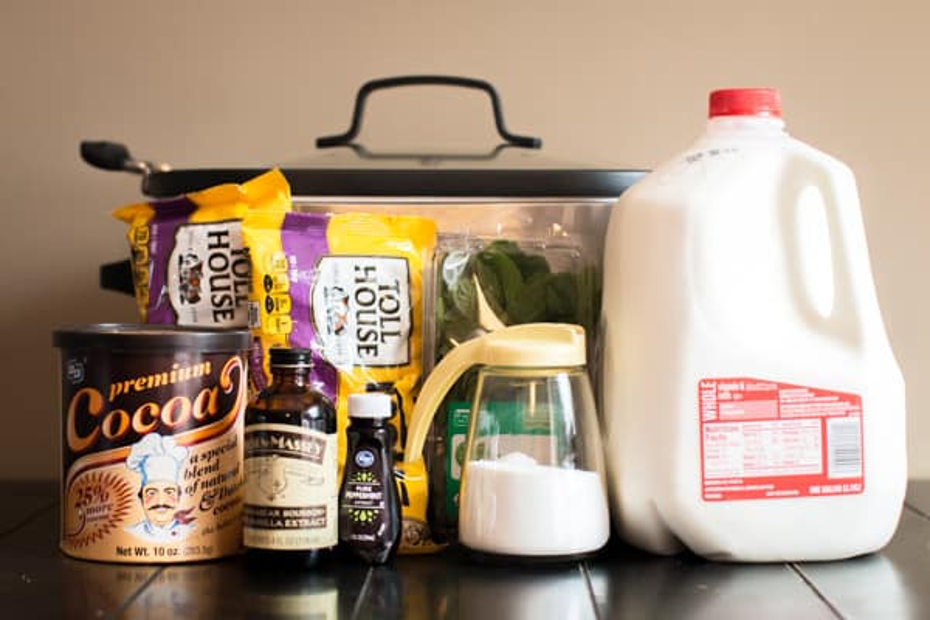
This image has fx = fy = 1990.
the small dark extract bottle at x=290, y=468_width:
49 millimetres
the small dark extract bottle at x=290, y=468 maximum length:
116 millimetres
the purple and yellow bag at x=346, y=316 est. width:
108 millimetres
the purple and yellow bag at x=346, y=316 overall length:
203 millimetres
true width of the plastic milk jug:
152 millimetres
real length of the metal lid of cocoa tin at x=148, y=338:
107 millimetres
